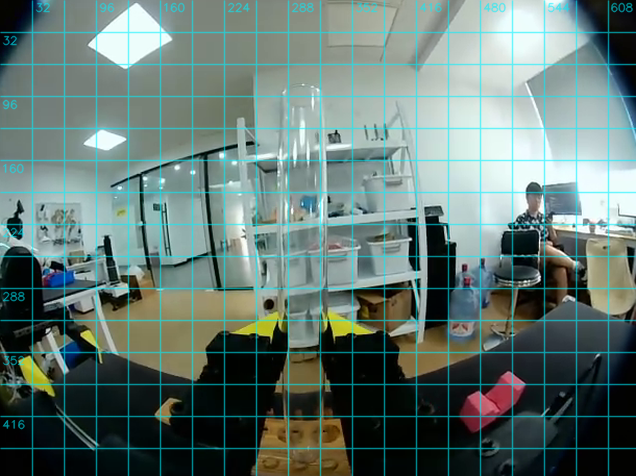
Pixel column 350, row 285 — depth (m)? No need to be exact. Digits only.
1.4

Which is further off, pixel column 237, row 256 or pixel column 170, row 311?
pixel column 237, row 256

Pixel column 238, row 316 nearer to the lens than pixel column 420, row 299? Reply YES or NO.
NO

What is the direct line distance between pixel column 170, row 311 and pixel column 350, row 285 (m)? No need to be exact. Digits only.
2.4

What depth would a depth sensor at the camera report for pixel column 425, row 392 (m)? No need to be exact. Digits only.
0.2

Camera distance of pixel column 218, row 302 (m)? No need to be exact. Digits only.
2.7

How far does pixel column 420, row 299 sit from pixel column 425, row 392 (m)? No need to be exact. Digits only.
1.3

